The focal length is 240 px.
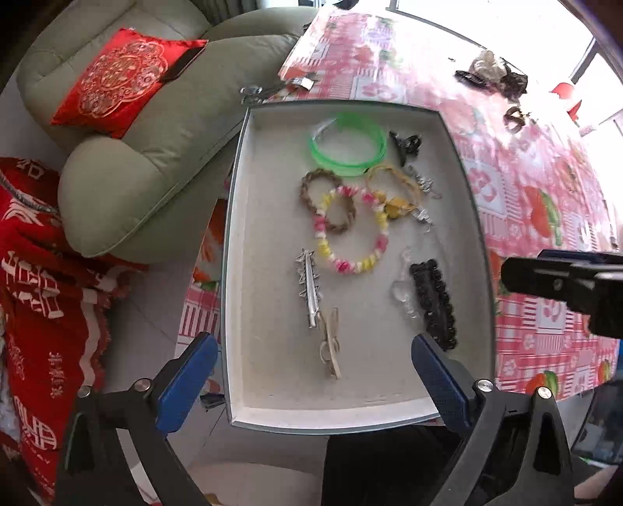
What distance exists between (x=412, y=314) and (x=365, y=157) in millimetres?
155

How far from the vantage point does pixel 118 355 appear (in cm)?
68.9

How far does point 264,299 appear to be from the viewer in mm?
192

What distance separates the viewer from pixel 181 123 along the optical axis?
1.265 ft

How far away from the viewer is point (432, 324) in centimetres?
17.8

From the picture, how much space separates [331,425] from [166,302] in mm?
821

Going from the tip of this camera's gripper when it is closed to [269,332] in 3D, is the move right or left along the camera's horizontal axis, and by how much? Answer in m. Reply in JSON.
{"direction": "left", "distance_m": 0.036}

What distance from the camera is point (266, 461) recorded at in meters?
0.622

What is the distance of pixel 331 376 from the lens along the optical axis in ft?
0.587

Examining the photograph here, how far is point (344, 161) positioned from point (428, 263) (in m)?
0.124

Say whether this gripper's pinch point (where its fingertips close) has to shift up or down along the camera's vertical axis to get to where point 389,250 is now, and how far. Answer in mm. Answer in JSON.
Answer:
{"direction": "up", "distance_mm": 48}

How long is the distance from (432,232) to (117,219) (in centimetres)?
51.3

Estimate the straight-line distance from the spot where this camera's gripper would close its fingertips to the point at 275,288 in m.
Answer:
0.073

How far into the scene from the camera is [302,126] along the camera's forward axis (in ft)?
0.751

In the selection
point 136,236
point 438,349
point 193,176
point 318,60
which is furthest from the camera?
point 193,176

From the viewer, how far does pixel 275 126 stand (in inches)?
8.95

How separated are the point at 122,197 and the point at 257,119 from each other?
1.110ft

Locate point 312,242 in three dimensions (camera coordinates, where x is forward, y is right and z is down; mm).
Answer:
(202, -1, -20)

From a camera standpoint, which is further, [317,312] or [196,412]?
[196,412]

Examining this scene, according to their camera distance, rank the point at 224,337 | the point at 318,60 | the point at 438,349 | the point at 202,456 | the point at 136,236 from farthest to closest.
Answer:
1. the point at 202,456
2. the point at 136,236
3. the point at 318,60
4. the point at 224,337
5. the point at 438,349

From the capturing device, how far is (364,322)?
0.186 metres

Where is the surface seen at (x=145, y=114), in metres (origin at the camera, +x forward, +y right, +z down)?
(0.407, -0.428, -0.385)

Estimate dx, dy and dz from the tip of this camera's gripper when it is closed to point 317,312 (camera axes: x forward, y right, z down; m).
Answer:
(0.055, 0.003, 0.002)

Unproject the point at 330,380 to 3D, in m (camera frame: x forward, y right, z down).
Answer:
(0.178, 0.013, 0.092)

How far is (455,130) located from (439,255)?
7.34 inches

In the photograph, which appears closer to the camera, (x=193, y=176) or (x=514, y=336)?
(x=514, y=336)

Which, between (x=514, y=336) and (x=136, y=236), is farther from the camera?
(x=136, y=236)
